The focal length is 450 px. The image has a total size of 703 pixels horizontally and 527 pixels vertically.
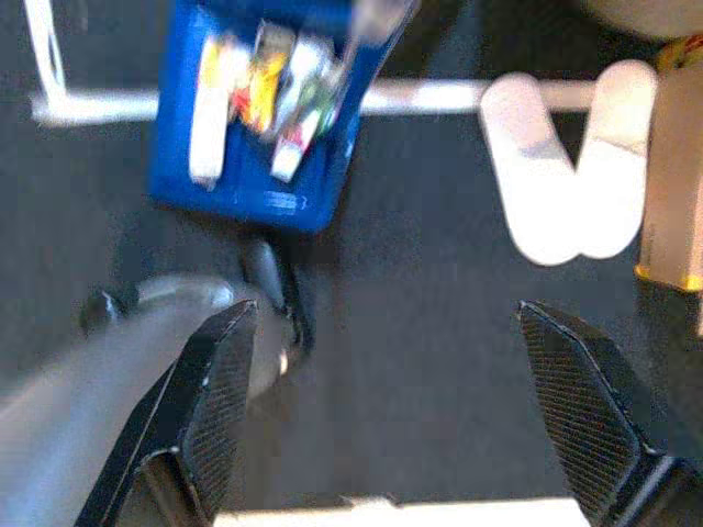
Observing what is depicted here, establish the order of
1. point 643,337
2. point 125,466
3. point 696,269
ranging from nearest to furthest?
1. point 125,466
2. point 696,269
3. point 643,337

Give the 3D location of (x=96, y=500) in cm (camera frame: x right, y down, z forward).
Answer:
(-3.7, 3.5, 6.4)

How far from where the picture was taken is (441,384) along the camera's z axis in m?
0.687

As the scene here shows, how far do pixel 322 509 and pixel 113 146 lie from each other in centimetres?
64.2

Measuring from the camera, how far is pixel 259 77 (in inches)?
21.99

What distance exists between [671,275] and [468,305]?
26.7 cm

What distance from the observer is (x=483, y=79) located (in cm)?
60.1

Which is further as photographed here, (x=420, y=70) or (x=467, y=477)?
(x=467, y=477)

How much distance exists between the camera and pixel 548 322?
9.4 cm

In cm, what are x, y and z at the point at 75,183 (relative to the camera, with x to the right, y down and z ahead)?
(-37.4, -10.1, 60.0)

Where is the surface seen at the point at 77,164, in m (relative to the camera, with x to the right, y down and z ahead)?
(-0.367, -0.126, 0.594)

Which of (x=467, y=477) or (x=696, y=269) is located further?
(x=467, y=477)

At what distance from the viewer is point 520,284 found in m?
0.665

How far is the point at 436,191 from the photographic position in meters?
0.634

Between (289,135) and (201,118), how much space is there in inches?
4.50

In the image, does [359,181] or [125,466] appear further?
[359,181]

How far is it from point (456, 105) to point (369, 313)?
1.045ft

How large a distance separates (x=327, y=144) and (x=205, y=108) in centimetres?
16.4

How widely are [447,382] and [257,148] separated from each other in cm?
44.7

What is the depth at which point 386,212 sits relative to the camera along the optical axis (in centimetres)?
63.3

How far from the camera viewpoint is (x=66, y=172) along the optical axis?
59.6 centimetres

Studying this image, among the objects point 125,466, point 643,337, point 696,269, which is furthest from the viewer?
point 643,337

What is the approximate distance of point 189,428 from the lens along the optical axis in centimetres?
7.0
